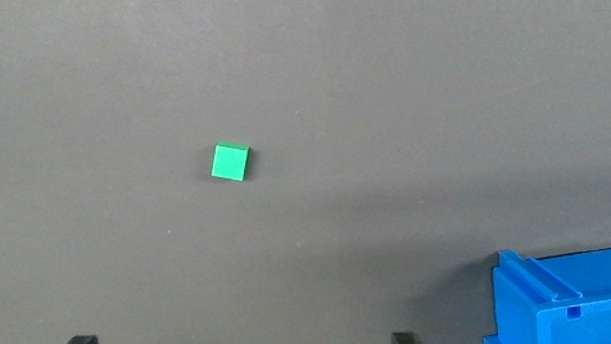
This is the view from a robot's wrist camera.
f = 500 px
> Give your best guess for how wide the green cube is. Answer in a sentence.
To fit around the green cube, the fingers should spread 0.039 meters.
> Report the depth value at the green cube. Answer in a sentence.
Looking through the camera, the green cube is about 0.558 meters away.
